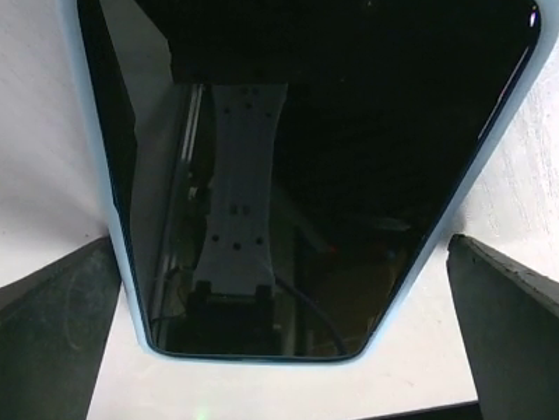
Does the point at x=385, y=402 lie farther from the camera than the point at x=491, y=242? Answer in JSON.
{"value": true}
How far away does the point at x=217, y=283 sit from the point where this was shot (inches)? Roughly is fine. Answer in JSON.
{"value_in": 6}
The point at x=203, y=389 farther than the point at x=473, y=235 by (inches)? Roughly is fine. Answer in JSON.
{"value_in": 4}
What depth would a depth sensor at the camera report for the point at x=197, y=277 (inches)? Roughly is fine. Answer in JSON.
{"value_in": 5}
